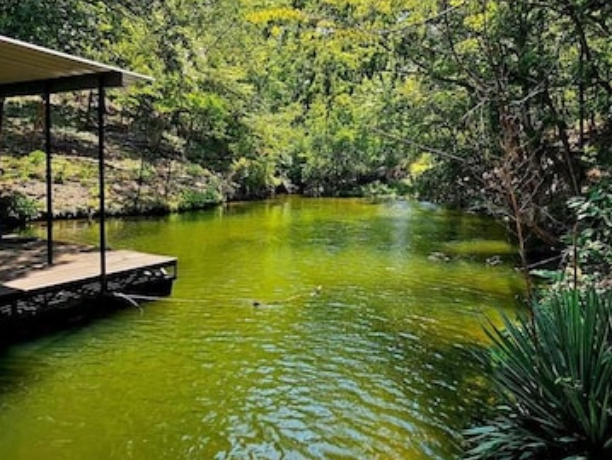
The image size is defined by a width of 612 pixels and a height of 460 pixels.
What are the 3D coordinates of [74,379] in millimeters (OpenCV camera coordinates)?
(-2172, 1408, 5444)

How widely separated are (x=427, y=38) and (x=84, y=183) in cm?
1199

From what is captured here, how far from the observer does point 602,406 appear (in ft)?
7.57

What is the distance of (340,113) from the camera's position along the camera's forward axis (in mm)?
24722

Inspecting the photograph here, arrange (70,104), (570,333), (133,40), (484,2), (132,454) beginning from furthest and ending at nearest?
(70,104), (133,40), (484,2), (132,454), (570,333)

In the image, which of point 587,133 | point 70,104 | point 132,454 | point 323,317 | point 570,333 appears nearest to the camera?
point 570,333

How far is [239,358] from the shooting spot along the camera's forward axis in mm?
5831

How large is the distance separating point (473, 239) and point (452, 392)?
8.47 metres

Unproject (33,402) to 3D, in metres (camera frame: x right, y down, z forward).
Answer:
(-2.31, 1.47, 4.98)

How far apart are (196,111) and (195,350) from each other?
1508 cm

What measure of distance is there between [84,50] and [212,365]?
7.96 meters

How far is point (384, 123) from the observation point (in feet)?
44.3

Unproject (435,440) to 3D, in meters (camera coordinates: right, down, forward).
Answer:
(1.04, 1.65, 4.05)

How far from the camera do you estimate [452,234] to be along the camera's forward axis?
1350cm

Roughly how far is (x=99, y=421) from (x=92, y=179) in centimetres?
1369

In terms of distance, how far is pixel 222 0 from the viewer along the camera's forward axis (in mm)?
22555

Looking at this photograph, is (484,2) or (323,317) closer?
(484,2)

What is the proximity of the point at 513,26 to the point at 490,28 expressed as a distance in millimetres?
1075

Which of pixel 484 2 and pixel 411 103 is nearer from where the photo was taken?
pixel 484 2

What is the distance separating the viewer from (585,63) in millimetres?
7262

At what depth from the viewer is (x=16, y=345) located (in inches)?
249

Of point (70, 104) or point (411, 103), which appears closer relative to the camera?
point (411, 103)

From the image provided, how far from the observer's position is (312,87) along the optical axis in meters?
29.2
